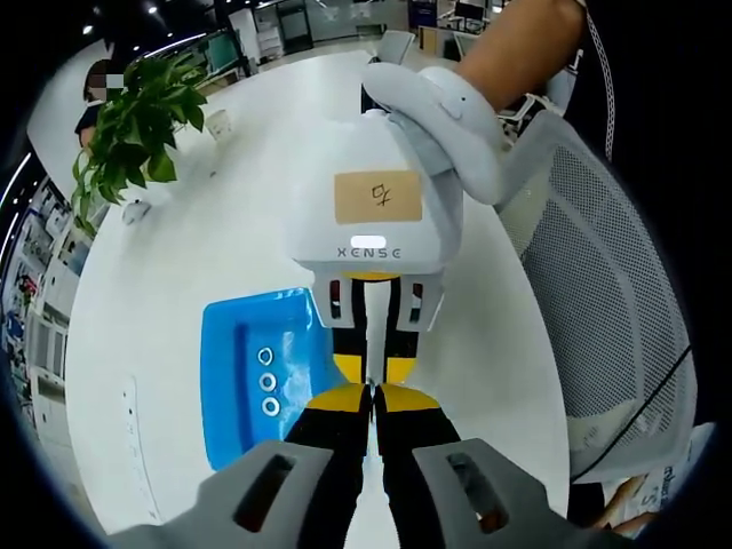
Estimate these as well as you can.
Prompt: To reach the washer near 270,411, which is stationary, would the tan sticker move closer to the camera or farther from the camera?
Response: Farther

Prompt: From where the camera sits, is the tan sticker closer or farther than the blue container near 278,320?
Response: Closer

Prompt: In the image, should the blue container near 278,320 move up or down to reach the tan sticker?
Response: Up

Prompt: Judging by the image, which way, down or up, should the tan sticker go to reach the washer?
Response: Down

